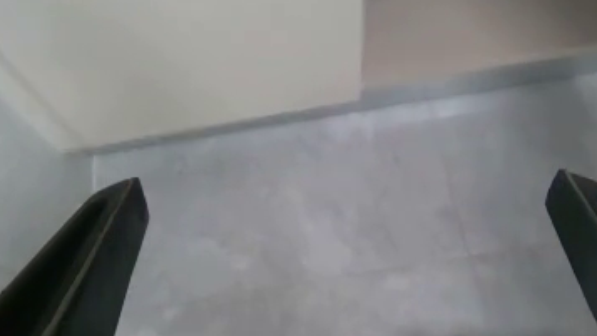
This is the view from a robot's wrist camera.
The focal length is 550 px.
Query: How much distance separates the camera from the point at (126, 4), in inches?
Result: 21.2
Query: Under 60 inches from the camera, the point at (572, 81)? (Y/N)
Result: Y
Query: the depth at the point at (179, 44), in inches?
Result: 23.7
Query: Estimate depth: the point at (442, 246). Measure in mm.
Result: 780
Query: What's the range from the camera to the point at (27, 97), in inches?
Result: 24.7
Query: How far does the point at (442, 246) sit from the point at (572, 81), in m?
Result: 0.356
